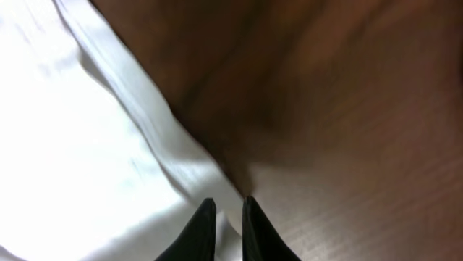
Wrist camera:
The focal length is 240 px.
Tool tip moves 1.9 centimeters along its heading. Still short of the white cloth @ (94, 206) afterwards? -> yes
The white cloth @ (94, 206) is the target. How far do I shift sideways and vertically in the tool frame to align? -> left: 8.2 centimeters / down: 3.0 centimeters
